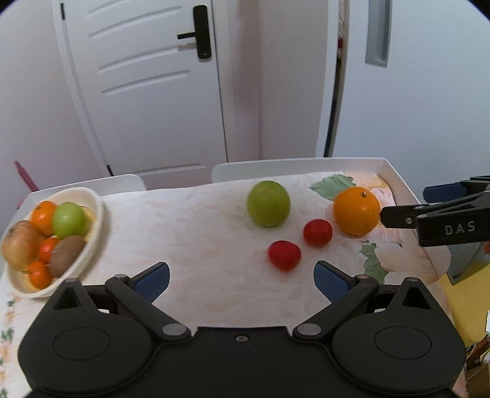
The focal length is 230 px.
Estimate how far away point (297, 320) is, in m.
0.191
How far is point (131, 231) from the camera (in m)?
0.277
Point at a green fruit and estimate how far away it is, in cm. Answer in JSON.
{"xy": [268, 200], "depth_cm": 24.7}
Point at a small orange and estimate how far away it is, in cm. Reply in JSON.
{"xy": [45, 208], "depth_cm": 25.1}
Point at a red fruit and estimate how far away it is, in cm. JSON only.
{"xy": [284, 254], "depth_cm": 21.9}
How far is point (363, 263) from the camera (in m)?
0.226
